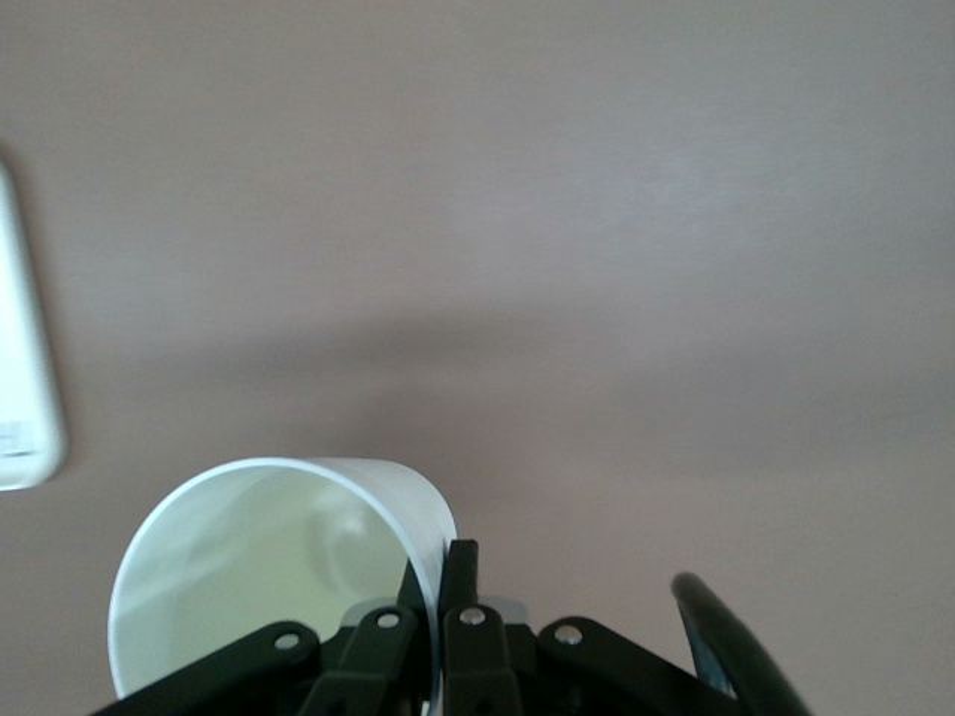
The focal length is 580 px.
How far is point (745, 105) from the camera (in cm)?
30.2
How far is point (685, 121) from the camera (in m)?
0.306
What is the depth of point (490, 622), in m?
0.115
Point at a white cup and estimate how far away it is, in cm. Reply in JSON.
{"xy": [263, 540], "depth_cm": 18.4}
